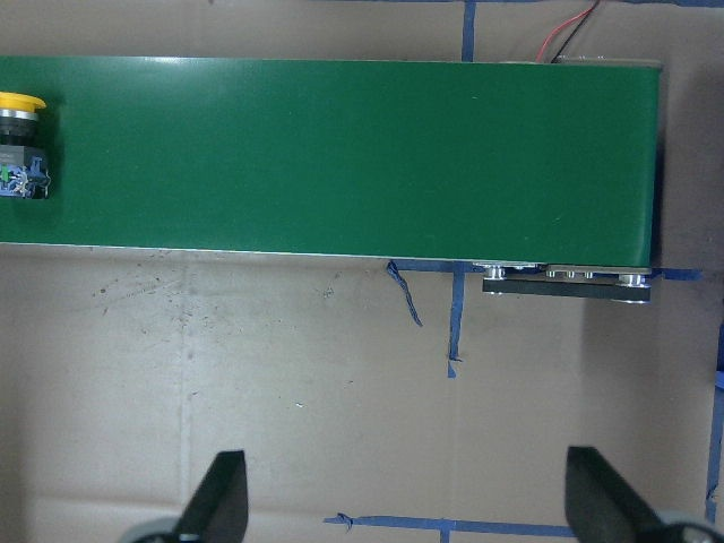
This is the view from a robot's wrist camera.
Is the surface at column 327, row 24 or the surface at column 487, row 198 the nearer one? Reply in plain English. I'd say the surface at column 487, row 198.
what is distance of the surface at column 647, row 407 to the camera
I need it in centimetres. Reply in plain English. It's about 47.4 centimeters away.
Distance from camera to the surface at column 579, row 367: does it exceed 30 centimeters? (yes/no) yes
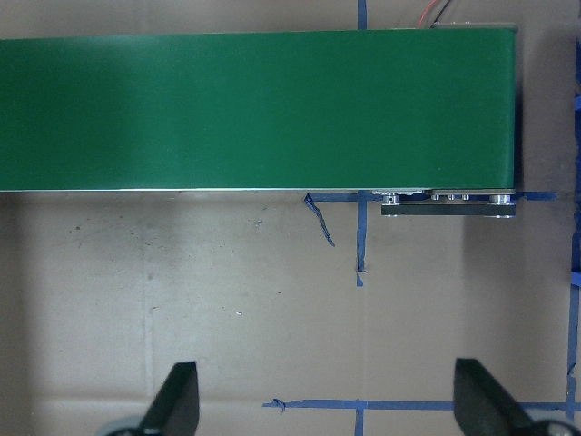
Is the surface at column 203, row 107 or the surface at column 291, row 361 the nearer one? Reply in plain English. I'd say the surface at column 203, row 107.
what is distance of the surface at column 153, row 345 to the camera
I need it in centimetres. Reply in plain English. It's about 49.6 centimeters away.
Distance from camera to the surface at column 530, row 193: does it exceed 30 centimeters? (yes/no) yes
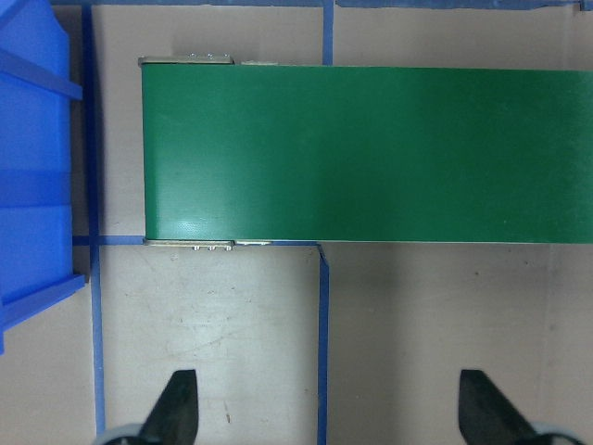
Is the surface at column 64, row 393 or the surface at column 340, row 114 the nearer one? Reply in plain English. I'd say the surface at column 340, row 114.
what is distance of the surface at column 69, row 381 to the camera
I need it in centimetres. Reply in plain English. It's about 46.0 centimeters away.
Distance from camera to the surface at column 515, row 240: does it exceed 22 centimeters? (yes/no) yes
